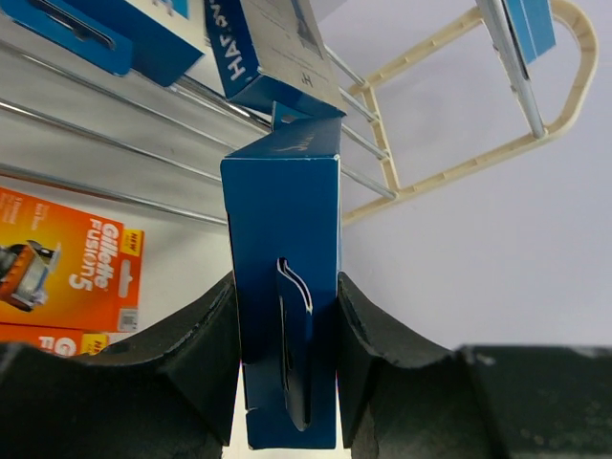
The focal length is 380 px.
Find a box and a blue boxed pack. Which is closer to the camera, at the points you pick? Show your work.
Box: pixel (71, 262), depth ≈ 29.8 cm
Blue boxed pack: pixel (281, 181), depth ≈ 10.5 cm
Depths: 10.5 < 29.8
Closer: blue boxed pack
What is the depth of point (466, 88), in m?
0.565
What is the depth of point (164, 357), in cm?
6.7
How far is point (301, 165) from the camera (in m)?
0.103
